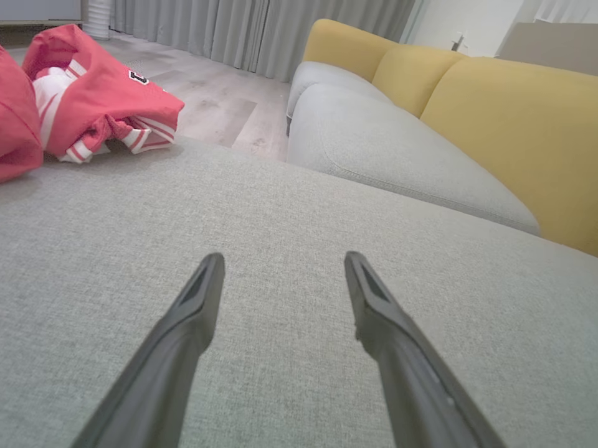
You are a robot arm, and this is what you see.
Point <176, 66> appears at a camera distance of 2.57 m.
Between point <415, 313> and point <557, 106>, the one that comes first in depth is point <415, 313>.
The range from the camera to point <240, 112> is 1.96 m.
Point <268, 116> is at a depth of 2.08 m.
